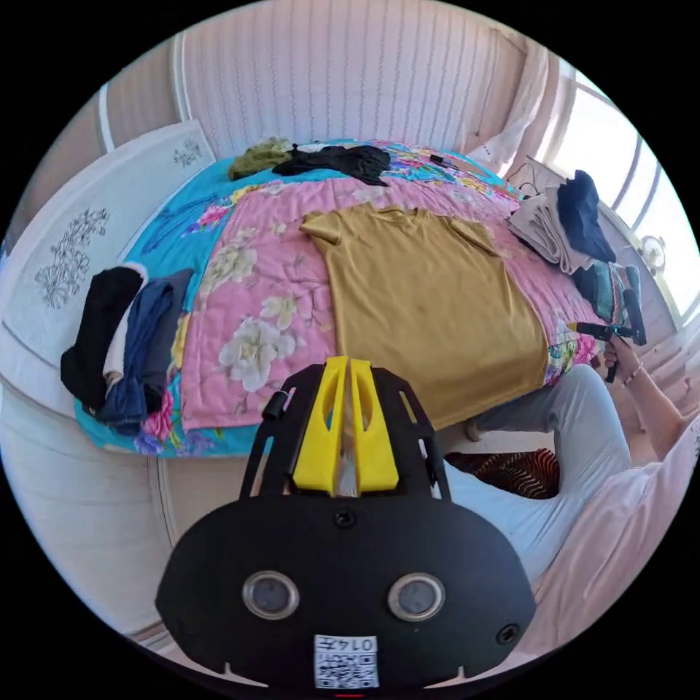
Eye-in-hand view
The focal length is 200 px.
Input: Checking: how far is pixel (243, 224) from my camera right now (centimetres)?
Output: 52.6 cm
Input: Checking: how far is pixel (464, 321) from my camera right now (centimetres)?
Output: 38.6 cm
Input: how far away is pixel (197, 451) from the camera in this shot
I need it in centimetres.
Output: 33.0 cm
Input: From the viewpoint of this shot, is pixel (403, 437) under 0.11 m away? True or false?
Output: true
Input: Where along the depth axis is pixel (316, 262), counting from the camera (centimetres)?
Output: 43.0 cm
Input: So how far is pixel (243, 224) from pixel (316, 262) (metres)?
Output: 0.356 m
